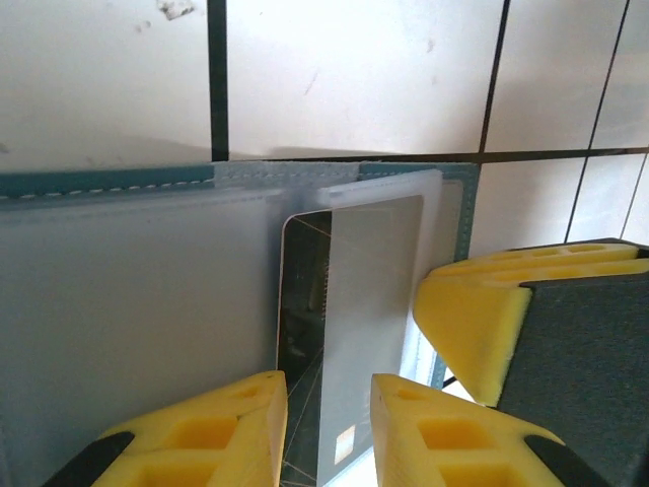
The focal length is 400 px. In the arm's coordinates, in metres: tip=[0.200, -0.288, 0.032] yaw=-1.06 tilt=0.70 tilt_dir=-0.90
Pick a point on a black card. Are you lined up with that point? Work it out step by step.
Black card: pixel (350, 294)
Going straight down, the gripper lands at: (285, 357)
Error right in the image: about 0.023 m
Error up in the image: about 0.011 m
Image right, in the arm's axes = (cos(yaw), sin(yaw)) = (cos(-1.06), sin(-1.06)) = (0.489, -0.872)
Image up, in the arm's axes = (-sin(yaw), cos(yaw)) = (0.872, 0.489)
Move = error right * image right + error up * image up = 0.023 * (0.489, -0.872) + 0.011 * (0.872, 0.489) = (0.021, -0.015) m
Goal = tip + move = (0.200, -0.288) + (0.021, -0.015) = (0.221, -0.303) m
Distance to move = sqrt(0.021^2 + (-0.015)^2) = 0.026 m
Lined up (within 0.02 m)? 0.026 >= 0.02, so no
